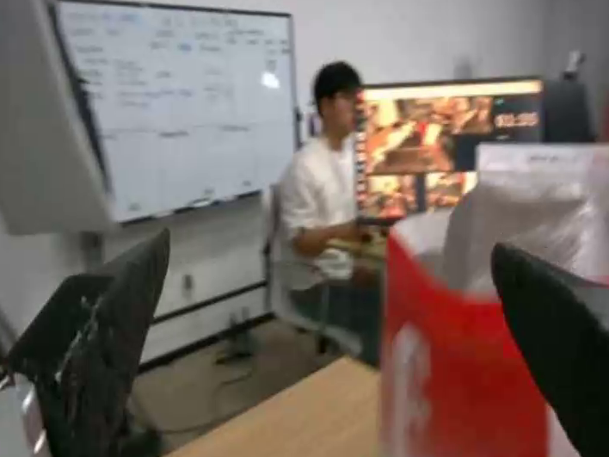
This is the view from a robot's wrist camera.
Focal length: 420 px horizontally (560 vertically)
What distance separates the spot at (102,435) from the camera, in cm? 8.9 centimeters.
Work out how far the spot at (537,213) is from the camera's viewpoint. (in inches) The spot at (537,213) sits about 19.7 inches away.
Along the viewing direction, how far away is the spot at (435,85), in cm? The depth is 146.6 centimeters.
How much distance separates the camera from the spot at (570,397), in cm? Depth: 9.2 centimeters.
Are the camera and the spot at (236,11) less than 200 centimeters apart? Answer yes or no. no
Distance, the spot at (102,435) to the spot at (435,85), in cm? They're about 151.7 centimeters apart.
